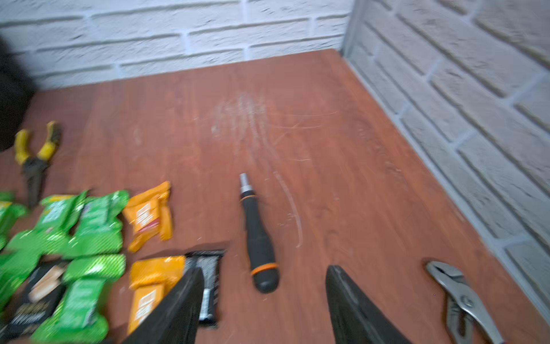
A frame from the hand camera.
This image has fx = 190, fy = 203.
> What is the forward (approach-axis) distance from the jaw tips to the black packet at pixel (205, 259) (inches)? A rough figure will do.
4 inches
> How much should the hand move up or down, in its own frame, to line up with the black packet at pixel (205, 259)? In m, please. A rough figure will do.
Down 0.11 meters
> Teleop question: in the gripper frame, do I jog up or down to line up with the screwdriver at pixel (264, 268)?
Down
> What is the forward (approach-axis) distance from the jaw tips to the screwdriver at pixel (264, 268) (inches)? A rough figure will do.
3 inches
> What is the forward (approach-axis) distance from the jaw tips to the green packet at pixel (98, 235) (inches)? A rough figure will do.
5 inches
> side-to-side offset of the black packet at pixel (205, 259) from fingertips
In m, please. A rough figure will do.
Left 0.08 meters
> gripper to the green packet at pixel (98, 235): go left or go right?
Left
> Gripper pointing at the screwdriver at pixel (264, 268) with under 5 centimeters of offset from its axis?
Nope
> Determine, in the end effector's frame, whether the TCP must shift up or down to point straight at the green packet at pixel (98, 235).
Down
